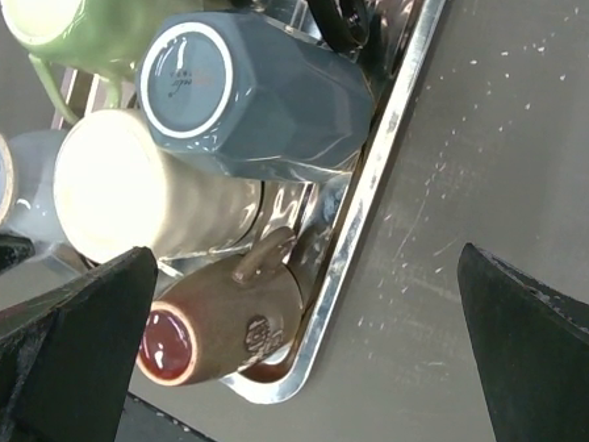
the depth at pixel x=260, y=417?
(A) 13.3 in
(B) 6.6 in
(A) 13.3 in

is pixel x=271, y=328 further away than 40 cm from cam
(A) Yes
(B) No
(B) No

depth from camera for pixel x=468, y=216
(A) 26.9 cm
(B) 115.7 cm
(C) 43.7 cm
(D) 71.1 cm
(A) 26.9 cm

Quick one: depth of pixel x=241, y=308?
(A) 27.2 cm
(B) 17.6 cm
(A) 27.2 cm

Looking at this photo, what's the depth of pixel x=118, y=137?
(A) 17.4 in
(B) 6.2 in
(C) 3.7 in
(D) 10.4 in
(D) 10.4 in

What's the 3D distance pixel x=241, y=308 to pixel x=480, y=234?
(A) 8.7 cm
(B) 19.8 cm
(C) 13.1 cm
(C) 13.1 cm

